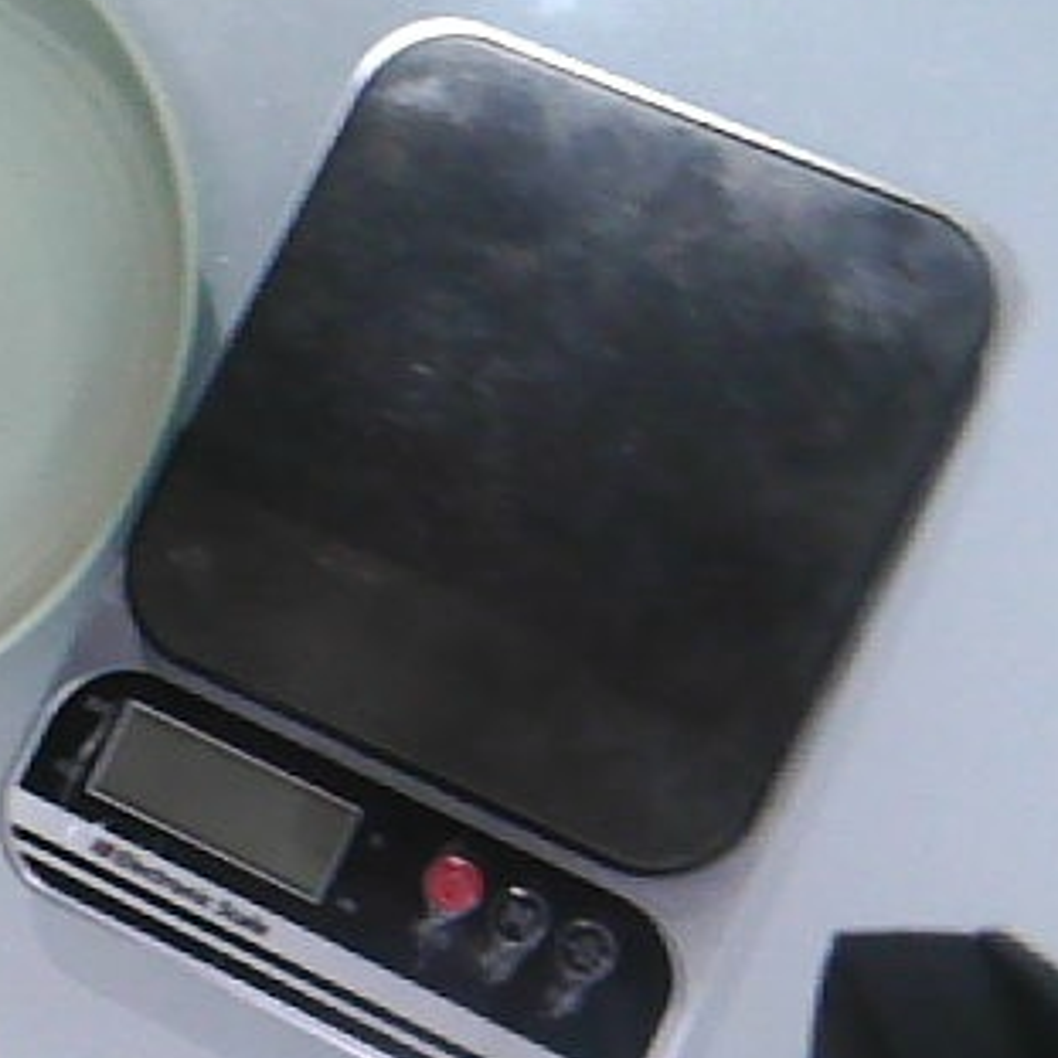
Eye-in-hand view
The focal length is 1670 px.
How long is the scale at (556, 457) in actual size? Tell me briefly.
Somewhere around 19.8 cm.
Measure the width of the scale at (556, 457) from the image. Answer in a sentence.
I'd put it at 13.5 cm.
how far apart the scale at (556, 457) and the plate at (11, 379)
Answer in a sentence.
My estimate is 12.9 cm.
